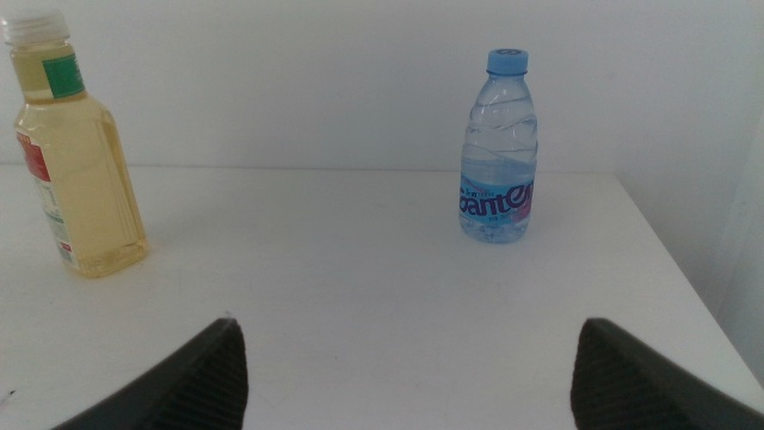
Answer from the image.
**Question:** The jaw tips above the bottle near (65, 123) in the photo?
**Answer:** No.

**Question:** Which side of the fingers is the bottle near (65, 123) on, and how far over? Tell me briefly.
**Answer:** Approximately 9.3 inches to the left.

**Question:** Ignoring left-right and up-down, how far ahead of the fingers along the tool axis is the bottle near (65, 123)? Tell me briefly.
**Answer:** Around 11.3 inches forward.

